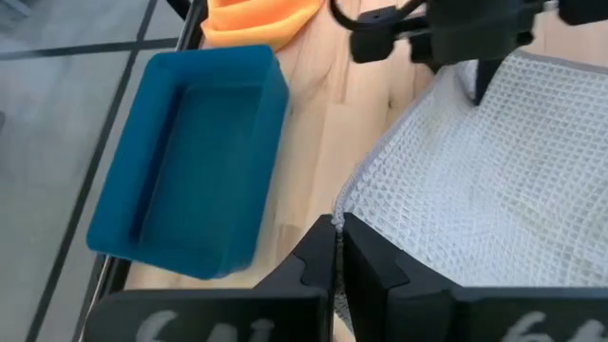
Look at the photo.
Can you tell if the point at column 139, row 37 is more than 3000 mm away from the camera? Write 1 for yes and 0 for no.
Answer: 0
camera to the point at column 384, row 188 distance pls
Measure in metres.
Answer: ~0.140 m
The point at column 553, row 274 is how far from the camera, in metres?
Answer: ~0.240 m
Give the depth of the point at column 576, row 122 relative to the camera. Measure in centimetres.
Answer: ~27.4 cm
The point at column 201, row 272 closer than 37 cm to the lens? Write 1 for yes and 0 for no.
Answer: 1
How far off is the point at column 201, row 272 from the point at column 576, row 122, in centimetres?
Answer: ~36.9 cm
